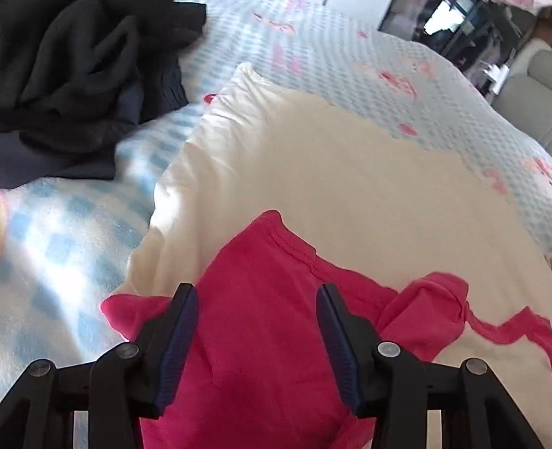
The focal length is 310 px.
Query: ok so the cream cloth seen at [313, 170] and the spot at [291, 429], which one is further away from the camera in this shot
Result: The cream cloth seen at [313, 170].
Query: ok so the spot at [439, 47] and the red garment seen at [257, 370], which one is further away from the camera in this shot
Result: The spot at [439, 47].
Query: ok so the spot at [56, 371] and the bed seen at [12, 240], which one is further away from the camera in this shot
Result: The bed seen at [12, 240].
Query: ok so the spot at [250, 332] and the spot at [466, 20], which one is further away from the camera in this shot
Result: The spot at [466, 20].
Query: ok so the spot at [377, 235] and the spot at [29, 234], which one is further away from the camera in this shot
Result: The spot at [377, 235].
